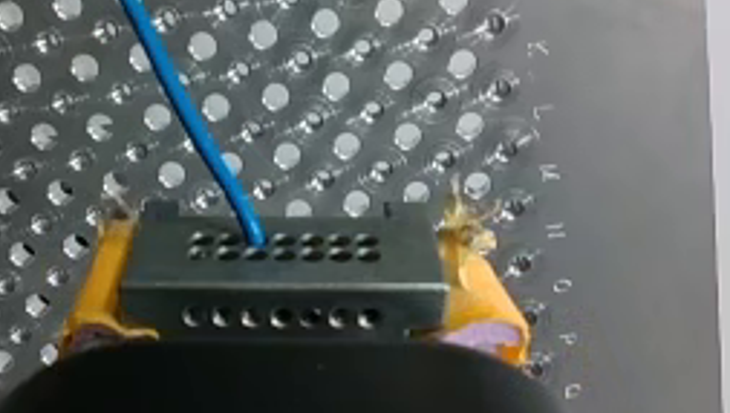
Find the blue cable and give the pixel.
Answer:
(148, 47)

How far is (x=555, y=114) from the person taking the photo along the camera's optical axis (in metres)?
0.280

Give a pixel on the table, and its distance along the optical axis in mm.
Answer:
(592, 105), 279 mm

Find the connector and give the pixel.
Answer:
(278, 258)

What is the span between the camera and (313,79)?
0.907 ft

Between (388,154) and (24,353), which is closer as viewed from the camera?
(388,154)

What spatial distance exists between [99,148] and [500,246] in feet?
0.456

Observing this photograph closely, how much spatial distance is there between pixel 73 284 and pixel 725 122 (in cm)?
22.7

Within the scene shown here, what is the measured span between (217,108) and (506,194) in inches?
3.89

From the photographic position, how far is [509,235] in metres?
0.294

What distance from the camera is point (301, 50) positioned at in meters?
0.274

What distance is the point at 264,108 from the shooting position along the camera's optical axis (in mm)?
279

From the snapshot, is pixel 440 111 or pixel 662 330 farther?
pixel 662 330

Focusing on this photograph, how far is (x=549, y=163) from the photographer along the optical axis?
0.938 ft

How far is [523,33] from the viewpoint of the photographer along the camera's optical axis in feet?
0.891

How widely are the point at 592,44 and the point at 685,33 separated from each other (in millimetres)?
27

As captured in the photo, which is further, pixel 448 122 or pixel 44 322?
pixel 44 322

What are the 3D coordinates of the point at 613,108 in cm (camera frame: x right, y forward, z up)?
(7.7, 28.0, 3.1)

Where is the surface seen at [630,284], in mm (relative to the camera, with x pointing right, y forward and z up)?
(88, 300, -26)

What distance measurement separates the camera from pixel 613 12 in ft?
0.885
